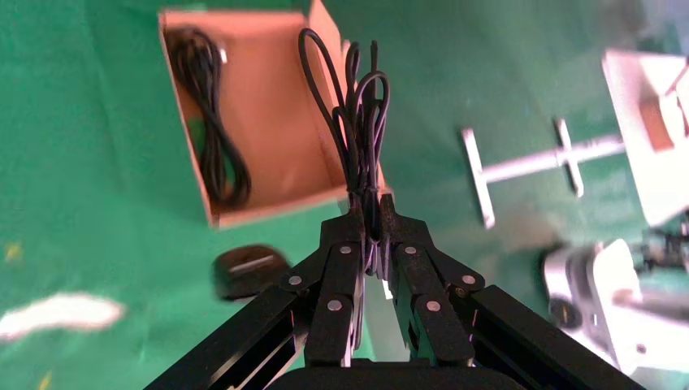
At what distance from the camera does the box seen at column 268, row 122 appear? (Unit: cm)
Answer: Somewhere near 47.6 centimetres.
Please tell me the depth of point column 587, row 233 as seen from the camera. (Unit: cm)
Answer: I'd say 217.7 centimetres.
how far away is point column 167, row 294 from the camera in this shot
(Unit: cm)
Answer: 37.7 centimetres from the camera.
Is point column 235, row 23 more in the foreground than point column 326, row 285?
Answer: Nope.
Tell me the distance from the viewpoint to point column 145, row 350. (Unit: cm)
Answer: Around 35.9 centimetres.
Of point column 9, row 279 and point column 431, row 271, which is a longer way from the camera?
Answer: Point column 9, row 279 is farther.
